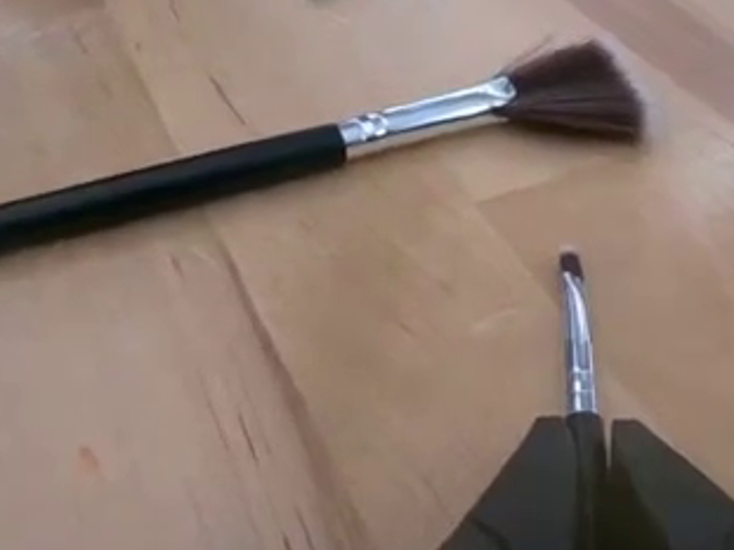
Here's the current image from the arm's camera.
Please tell me the depth of the spot at (197, 249) as seen from the camera. Use centimetres.
=> The z-distance from the camera to the spot at (197, 249) is 12.7 centimetres.
Please determine whether the thin liner brush at (574, 329) is closer to the camera than the spot at (621, 470).
=> No.
Work out how far the spot at (343, 407) is from the camera's viewpoint. Use centimetres.
=> The spot at (343, 407) lies at roughly 10.7 centimetres from the camera.
